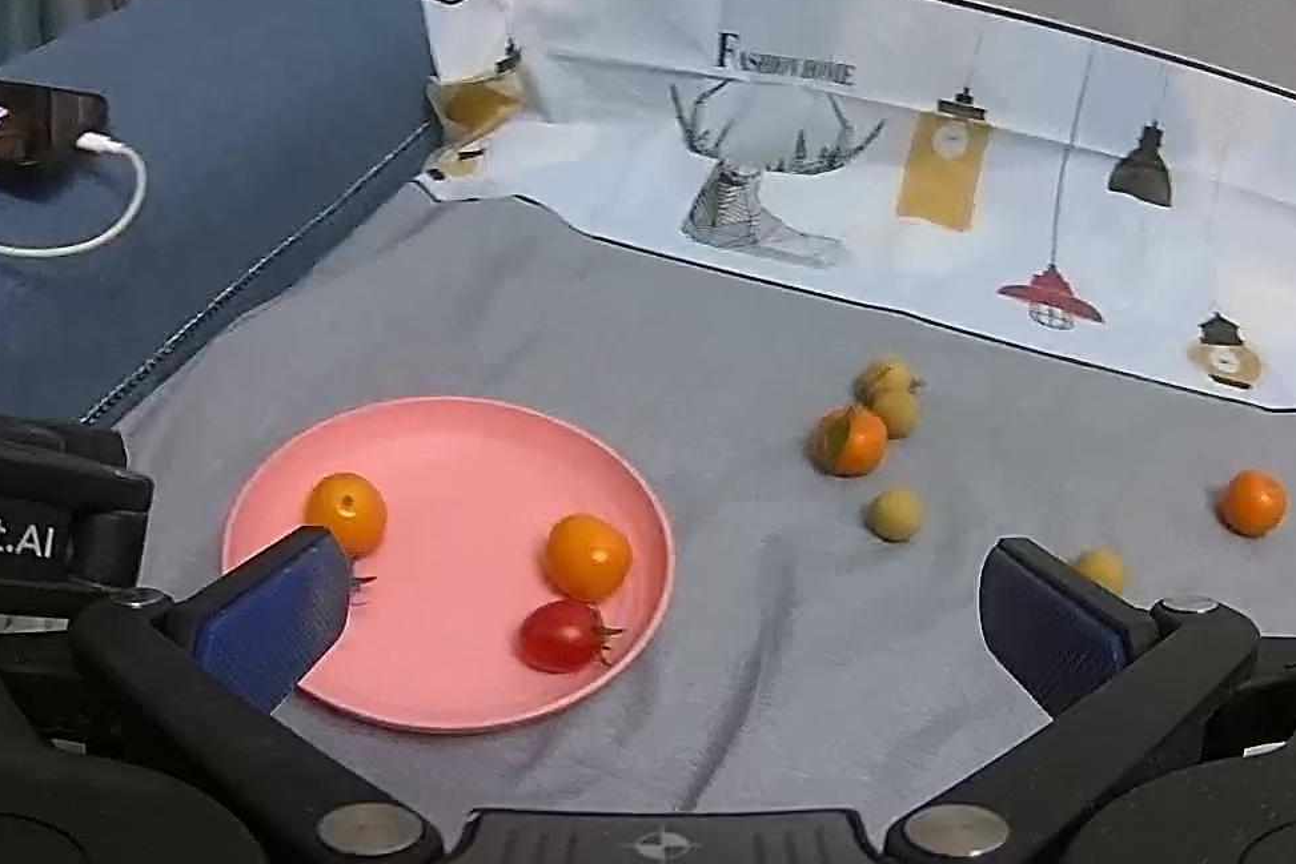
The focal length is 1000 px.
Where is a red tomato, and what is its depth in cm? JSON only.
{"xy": [560, 638], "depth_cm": 38.9}
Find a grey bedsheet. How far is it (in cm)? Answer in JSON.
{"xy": [819, 662], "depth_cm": 41.0}
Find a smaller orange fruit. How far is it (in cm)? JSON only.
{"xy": [1256, 499], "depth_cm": 49.5}
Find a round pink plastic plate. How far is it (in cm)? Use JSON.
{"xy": [472, 482], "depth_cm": 47.8}
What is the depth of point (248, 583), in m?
0.107
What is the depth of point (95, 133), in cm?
41.2
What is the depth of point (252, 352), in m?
0.526
